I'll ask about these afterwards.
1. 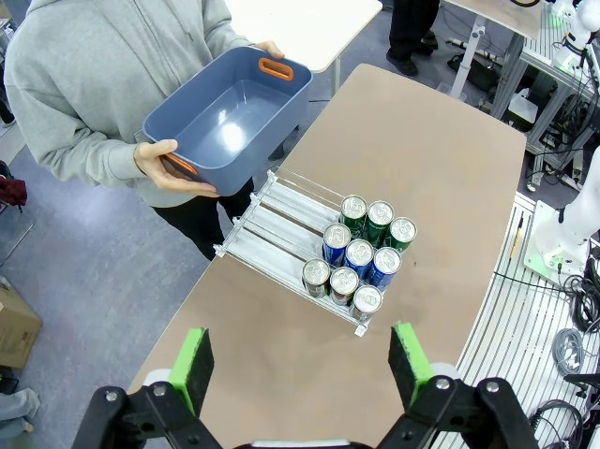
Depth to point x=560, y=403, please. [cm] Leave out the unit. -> 64.9
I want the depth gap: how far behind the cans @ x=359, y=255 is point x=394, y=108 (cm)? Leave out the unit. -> 32.0
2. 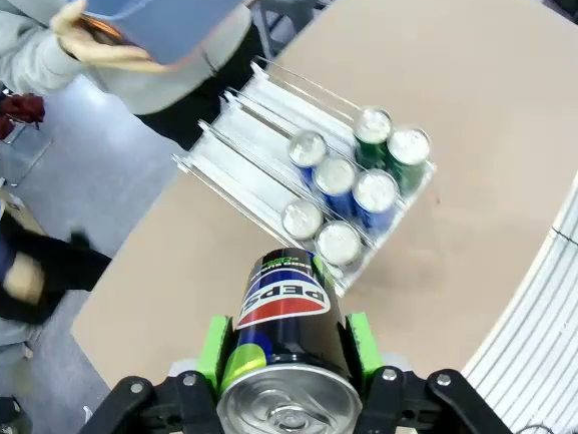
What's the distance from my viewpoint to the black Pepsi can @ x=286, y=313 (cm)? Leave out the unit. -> 12.5
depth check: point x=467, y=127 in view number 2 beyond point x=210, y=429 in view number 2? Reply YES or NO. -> YES
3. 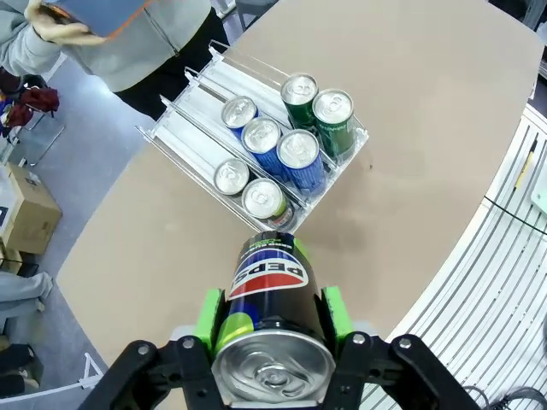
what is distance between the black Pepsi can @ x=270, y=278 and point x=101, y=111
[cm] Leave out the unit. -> 231.9
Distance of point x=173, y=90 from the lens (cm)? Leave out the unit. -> 73.5
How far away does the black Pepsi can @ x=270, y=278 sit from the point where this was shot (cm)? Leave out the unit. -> 13.2
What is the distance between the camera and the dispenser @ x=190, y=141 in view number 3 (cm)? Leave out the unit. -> 57.6
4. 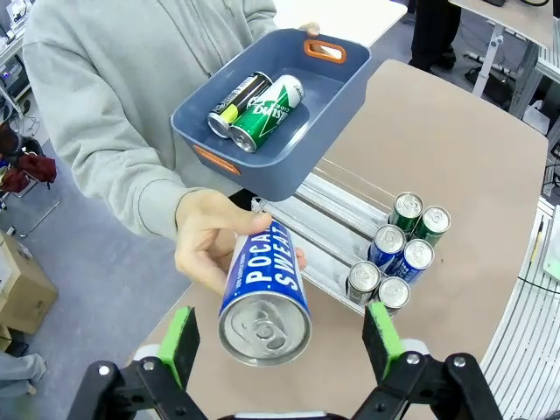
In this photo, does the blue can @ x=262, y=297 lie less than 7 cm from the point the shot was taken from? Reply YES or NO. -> NO
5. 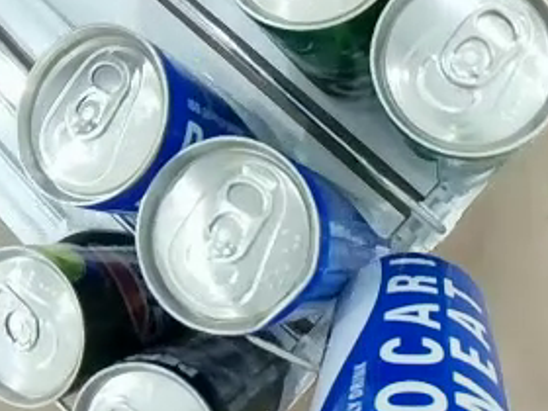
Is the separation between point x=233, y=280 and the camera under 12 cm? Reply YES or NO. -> NO
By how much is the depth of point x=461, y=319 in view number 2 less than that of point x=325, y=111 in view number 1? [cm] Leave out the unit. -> 45.2
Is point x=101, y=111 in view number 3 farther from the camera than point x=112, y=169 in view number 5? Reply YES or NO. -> YES
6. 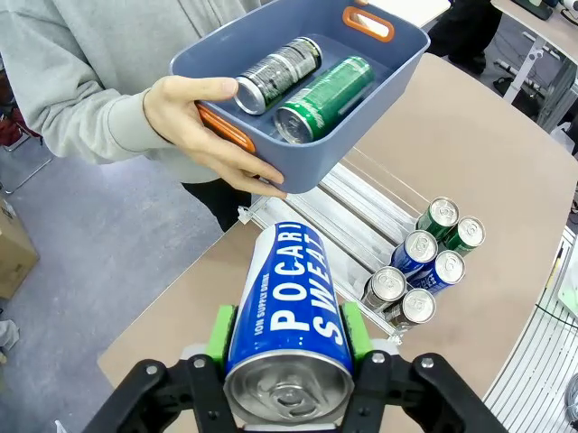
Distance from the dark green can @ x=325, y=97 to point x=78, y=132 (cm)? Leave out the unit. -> 31.6
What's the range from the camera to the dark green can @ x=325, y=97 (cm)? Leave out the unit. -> 32.0
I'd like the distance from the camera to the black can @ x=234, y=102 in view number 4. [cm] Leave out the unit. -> 45.3
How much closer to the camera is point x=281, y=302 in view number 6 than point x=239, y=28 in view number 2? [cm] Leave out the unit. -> 56.6
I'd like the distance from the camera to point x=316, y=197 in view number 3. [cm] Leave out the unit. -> 48.7
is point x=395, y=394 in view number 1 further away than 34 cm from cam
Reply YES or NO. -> YES
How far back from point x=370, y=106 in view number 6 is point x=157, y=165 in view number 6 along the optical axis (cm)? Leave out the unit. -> 146.0
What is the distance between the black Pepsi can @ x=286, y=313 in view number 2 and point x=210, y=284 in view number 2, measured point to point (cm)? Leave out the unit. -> 48.3
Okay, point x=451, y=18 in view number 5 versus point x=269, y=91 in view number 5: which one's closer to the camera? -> point x=451, y=18 in view number 5
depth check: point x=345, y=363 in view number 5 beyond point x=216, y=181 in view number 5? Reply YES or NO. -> NO
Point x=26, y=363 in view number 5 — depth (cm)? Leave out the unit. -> 22.2
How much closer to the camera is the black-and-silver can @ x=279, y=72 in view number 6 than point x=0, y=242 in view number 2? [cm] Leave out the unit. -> 45.5
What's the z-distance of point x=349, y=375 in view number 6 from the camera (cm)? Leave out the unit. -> 9.8
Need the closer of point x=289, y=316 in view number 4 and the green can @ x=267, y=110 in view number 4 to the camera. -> point x=289, y=316 in view number 4
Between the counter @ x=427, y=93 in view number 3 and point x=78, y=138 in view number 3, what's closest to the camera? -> counter @ x=427, y=93 in view number 3
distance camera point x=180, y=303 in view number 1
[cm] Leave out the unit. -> 163.7
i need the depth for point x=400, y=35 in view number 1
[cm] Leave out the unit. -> 201.8
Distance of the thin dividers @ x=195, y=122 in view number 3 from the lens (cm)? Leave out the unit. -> 58.4
